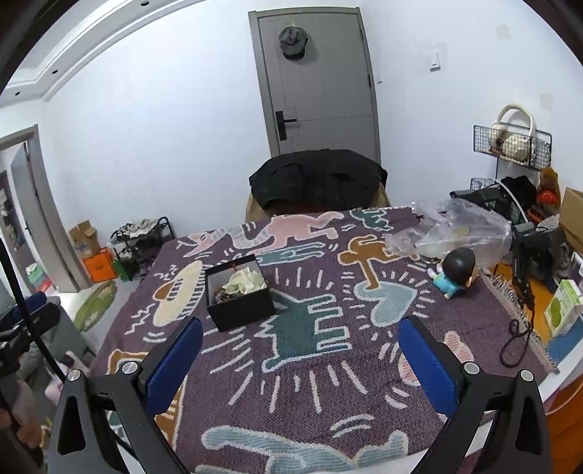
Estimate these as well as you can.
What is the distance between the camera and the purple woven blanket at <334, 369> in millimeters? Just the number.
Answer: 262
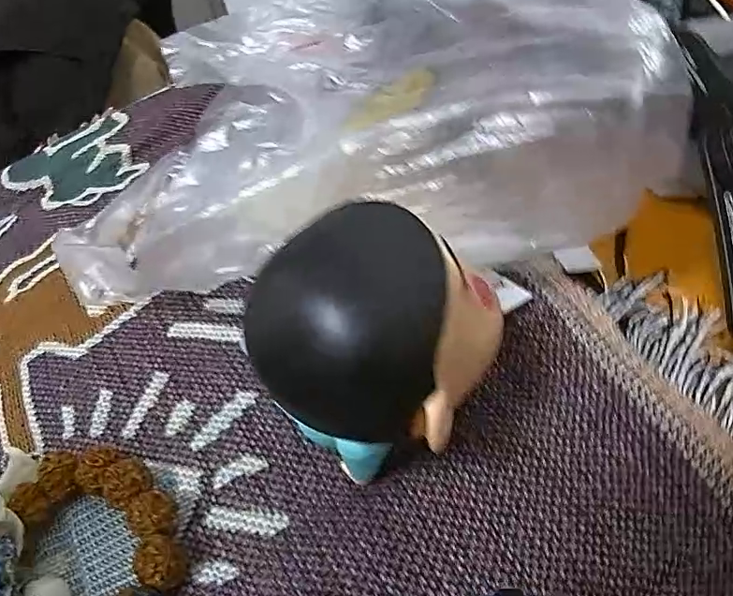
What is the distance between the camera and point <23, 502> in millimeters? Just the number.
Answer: 179
